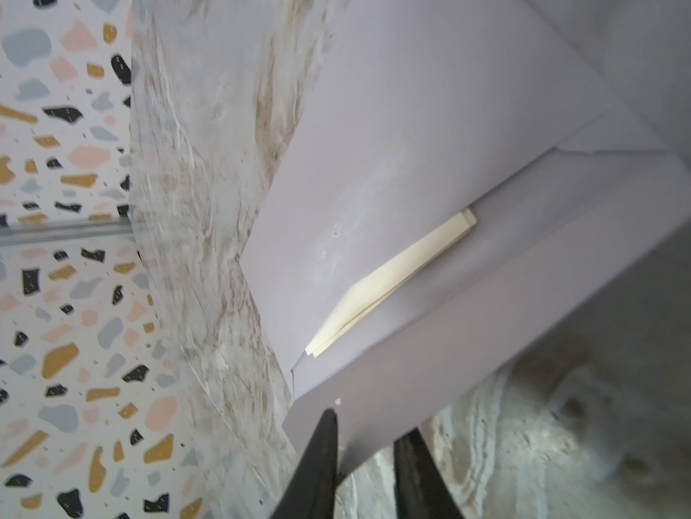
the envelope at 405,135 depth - 10.7 cm
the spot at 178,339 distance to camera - 51.5 cm
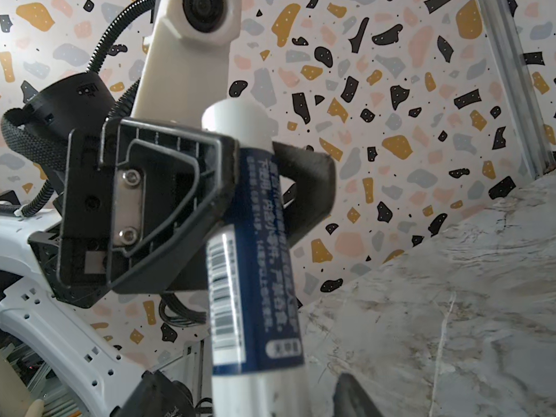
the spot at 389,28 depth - 69.0 cm
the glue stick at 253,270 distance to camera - 9.4 cm
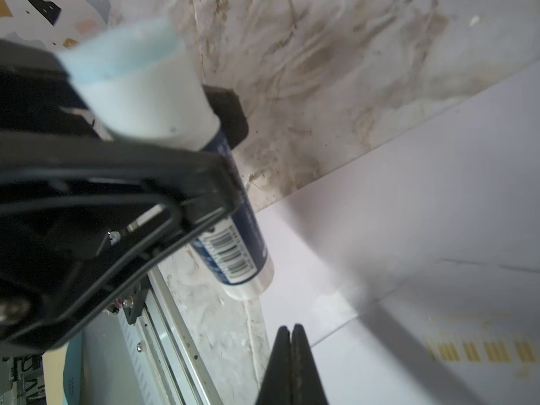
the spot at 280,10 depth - 15.0 cm
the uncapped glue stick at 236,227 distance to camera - 7.7 cm
